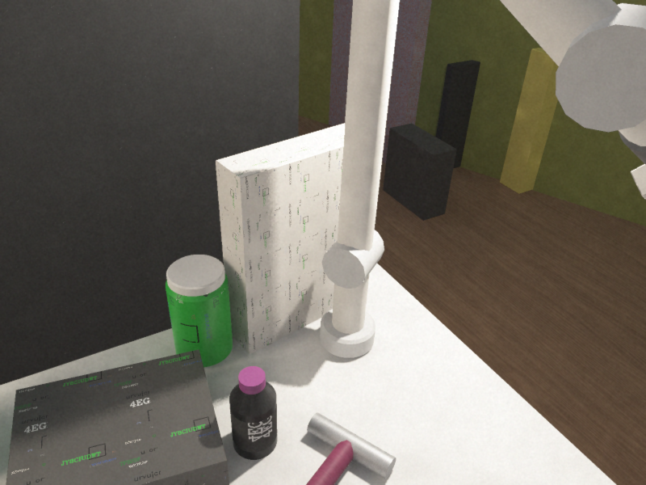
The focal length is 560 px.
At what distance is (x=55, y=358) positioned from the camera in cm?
114.8

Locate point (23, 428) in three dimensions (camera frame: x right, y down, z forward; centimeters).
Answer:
(-33.8, 20.9, 63.3)

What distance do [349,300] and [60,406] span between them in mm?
379

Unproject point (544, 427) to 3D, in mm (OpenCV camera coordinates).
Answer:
(286, 238, 725)

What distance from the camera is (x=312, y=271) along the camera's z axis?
0.814 meters

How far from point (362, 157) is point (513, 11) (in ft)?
0.914

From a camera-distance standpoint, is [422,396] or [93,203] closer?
[422,396]

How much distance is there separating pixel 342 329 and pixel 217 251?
50.2cm

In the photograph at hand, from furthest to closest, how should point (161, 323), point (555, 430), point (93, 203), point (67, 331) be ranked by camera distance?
1. point (161, 323)
2. point (67, 331)
3. point (93, 203)
4. point (555, 430)

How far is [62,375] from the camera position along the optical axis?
2.519 feet

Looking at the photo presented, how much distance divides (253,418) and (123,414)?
0.510 ft

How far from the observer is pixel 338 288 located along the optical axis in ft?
2.523

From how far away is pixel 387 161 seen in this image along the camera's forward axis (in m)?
2.850

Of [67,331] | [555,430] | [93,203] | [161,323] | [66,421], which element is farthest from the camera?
[161,323]

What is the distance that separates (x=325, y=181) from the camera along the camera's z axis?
2.437 ft

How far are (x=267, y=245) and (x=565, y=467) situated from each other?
17.91 inches

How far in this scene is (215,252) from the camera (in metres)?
1.219

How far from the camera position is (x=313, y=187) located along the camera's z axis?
0.734 metres

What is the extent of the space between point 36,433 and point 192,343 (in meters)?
0.208

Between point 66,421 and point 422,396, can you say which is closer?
point 66,421

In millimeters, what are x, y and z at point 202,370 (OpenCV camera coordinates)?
(-153, 162, 713)

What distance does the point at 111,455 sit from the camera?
0.609 metres

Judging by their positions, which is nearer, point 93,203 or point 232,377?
point 232,377
